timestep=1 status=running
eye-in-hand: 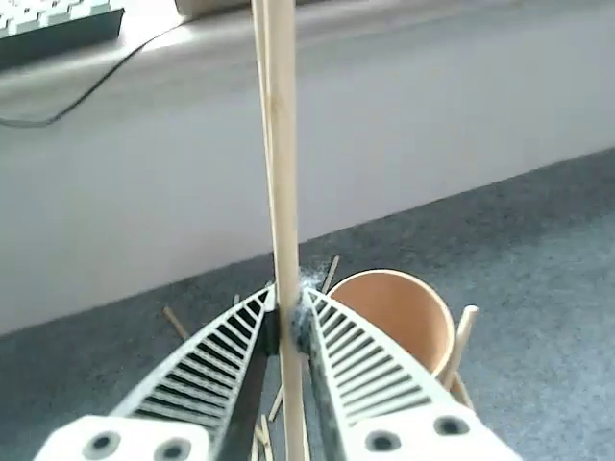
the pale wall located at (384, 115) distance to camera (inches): 17.5
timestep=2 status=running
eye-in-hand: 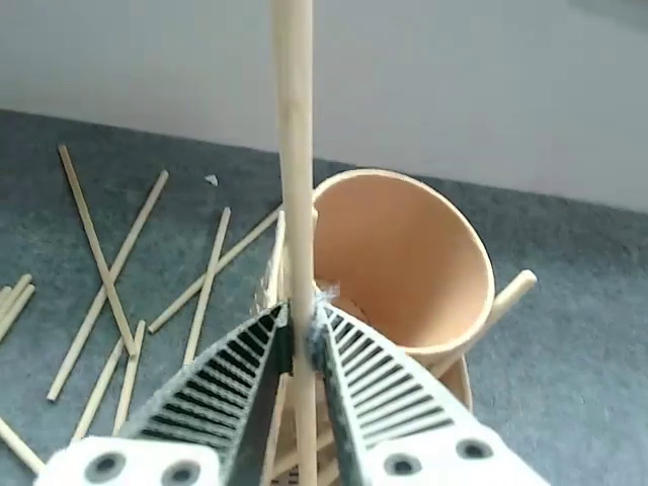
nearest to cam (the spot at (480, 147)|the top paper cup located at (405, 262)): top paper cup located at (405, 262)
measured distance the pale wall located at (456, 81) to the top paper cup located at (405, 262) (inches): 10.2
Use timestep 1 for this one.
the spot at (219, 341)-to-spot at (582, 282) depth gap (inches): 13.6
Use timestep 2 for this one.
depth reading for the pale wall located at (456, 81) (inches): 15.7
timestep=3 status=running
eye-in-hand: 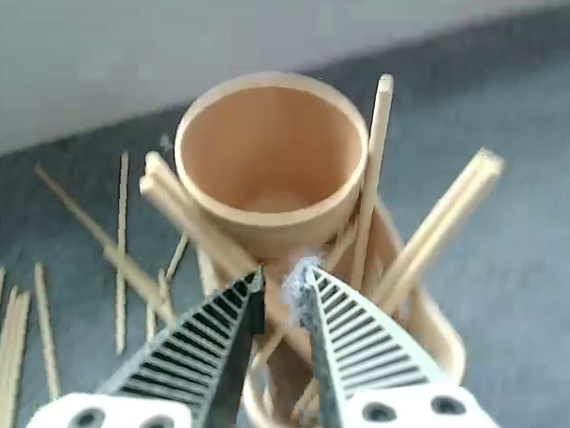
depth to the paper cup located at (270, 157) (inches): 8.0
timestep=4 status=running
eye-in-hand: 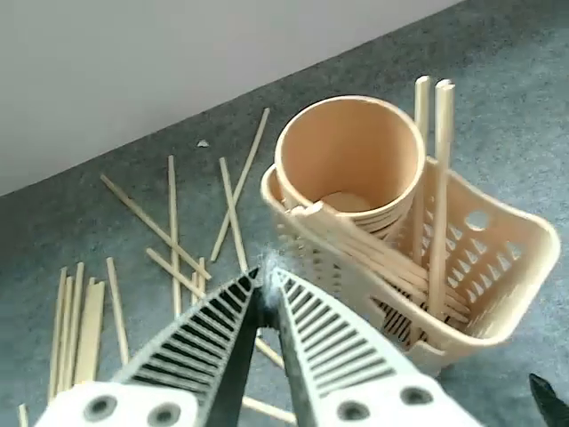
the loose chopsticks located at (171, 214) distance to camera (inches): 15.9
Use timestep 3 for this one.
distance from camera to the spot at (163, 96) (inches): 16.7
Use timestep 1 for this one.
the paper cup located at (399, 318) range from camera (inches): 10.9
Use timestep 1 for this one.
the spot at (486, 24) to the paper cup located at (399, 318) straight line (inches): 11.8
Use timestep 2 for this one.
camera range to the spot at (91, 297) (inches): 11.9
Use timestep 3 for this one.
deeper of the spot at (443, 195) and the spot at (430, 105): spot at (430, 105)
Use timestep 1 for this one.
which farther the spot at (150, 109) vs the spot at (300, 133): spot at (300, 133)
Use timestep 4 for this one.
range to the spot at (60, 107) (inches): 16.2
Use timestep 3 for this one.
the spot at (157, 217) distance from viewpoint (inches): 14.3
